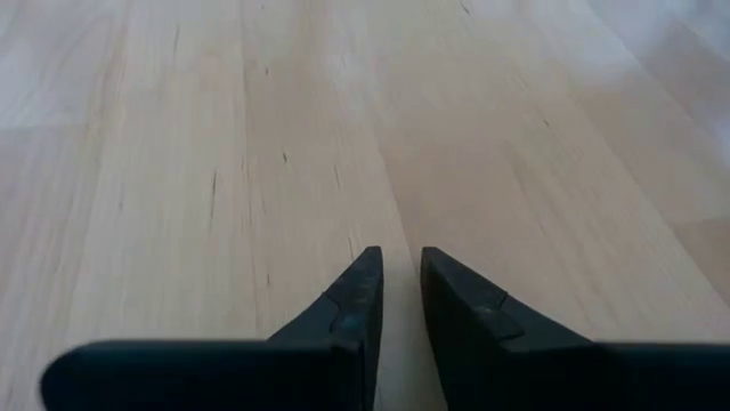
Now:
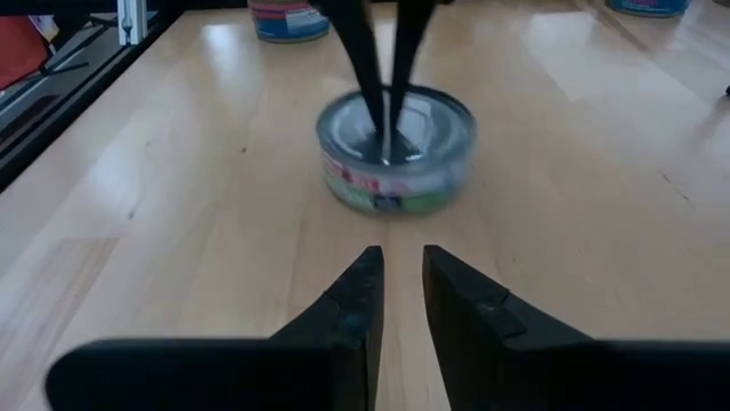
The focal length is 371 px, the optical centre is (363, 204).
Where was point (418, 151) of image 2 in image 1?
moved
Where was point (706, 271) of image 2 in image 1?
[464, 72]
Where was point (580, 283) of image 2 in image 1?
[331, 89]
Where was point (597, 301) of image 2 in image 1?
[344, 105]
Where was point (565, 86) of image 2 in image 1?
out of view
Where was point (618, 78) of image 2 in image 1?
out of view
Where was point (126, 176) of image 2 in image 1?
out of view
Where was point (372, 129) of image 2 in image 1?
moved
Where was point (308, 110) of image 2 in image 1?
out of view
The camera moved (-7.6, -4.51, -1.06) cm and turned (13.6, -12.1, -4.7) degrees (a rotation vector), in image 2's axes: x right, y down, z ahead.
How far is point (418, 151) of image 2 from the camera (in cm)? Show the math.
Match in image 1: it moved, so can't triangulate
Depth by eye ≈ 19.2 cm
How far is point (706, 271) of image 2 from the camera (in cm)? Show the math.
Match in image 1: (464, 72)
Lens distortion: small
Corrected for the turn = (464, 72) rotated by (-13.6, 12.1, 4.7) degrees = (554, 170)
Parallax in x = 554 - 706 = -152 px
Pixels from centre = 554 - 363 = 191 px
Depth = (focal length · move right - pixels from centre · move ahead) / parallax = (371 · (-7.6) - 191 · (-1.06)) / (-152) = (-2819.6 - (-202.46)) / (-152) = -2617.14 / (-152) = 17.2 cm
